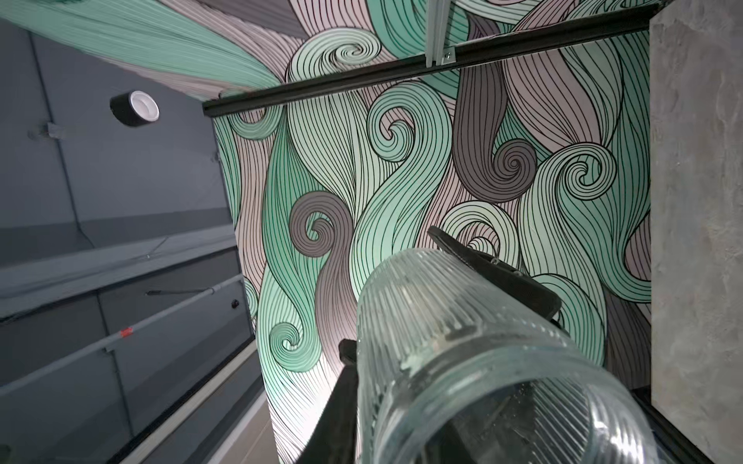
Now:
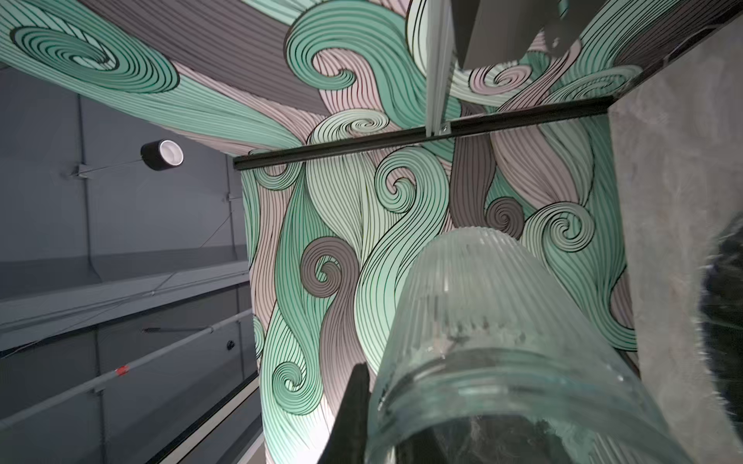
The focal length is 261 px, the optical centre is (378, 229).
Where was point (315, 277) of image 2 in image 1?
[306, 236]
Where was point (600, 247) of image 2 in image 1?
[620, 193]
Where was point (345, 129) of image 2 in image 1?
[329, 59]
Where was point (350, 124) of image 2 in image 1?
[334, 52]
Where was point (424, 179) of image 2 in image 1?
[423, 121]
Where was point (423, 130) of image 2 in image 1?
[422, 59]
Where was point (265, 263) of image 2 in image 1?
[251, 222]
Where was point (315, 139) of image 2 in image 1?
[294, 74]
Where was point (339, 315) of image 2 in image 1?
[334, 274]
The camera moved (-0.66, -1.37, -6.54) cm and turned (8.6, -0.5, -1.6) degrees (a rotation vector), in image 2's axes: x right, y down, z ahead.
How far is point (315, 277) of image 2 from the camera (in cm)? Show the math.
Same point in image 1: (306, 236)
Lens distortion: small
Without the rotation = (306, 236) rotated by (-8.6, 0.5, 1.6) degrees = (307, 274)
Disparity in x = 307 - 315 = -8 px, too small to triangulate
Estimated depth ~ 75.7 cm
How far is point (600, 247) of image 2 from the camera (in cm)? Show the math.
Same point in image 1: (620, 193)
Lens distortion: small
Without the rotation = (620, 193) rotated by (-8.6, 0.5, 1.6) degrees = (623, 239)
Disparity in x = 623 - 600 = 23 px
Pixels from centre = 623 - 378 = 245 px
Depth = (focal length * move right - pixels from centre * move ahead) / disparity = (261 * (-0.66) - 245 * (-6.54)) / 23 = (-172.26 - (-1602.3)) / 23 = 1430.04 / 23 = 62.2 cm
